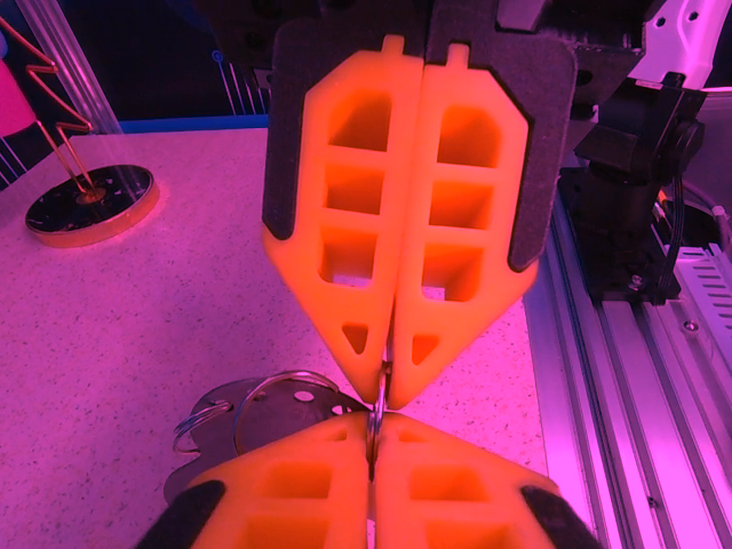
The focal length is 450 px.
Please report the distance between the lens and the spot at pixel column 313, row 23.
Around 7.6 cm
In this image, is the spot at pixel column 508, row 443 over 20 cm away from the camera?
Yes
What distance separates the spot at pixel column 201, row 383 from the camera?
Around 35.7 cm
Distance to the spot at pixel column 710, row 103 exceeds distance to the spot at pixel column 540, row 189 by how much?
Around 50.9 cm
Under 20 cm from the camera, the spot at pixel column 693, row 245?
No
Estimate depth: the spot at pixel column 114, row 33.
Around 70.1 cm
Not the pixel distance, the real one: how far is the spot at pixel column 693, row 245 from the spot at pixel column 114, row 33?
Around 84.2 cm
